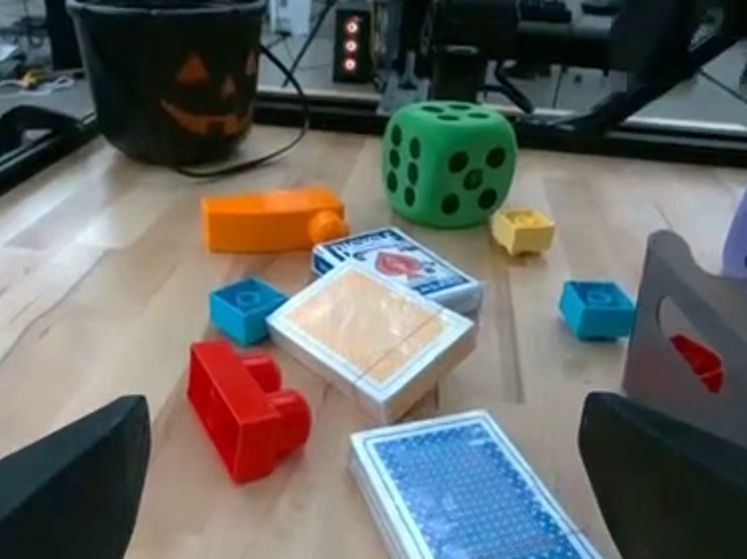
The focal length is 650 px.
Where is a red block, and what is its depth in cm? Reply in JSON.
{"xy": [255, 417], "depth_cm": 27.4}
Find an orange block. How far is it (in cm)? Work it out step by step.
Pixel: (277, 221)
Opposite edges: (202, 227), (344, 215)
Apparent span = sqrt((344 - 202)**2 + (227 - 215)**2) = 143 px
Physical span ~ 10.0 cm
Distance = focal length * physical span / apparent span = 650 * 10.0 / 143 = 45.5 cm
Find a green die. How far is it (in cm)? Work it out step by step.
Pixel: (451, 139)
Opposite edges: (383, 165), (513, 165)
Apparent span = 513 - 383 = 130 px
Physical span ~ 10.1 cm
Distance = focal length * physical span / apparent span = 650 * 10.1 / 130 = 50.5 cm
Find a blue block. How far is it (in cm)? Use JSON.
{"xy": [241, 303], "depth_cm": 36.4}
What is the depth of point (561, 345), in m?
0.380
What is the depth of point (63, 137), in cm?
62.8
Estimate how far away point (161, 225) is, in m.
0.500
